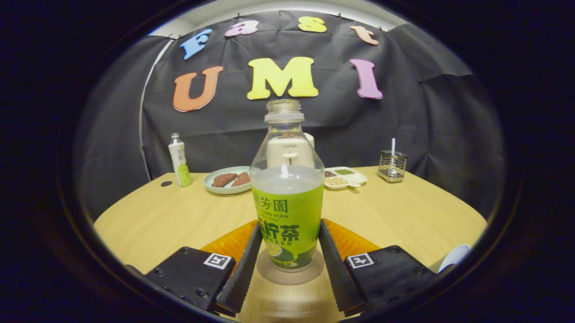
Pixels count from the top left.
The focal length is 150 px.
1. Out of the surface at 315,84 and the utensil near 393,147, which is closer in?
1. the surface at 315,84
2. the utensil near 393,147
2. the utensil near 393,147
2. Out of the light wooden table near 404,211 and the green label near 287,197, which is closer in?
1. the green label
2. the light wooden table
1. the green label
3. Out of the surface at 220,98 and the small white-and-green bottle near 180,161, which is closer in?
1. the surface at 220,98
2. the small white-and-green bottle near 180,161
2. the small white-and-green bottle near 180,161
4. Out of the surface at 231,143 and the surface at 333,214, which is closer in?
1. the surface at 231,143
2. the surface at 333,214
2. the surface at 333,214
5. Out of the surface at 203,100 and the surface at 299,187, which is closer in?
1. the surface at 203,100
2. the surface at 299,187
2. the surface at 299,187
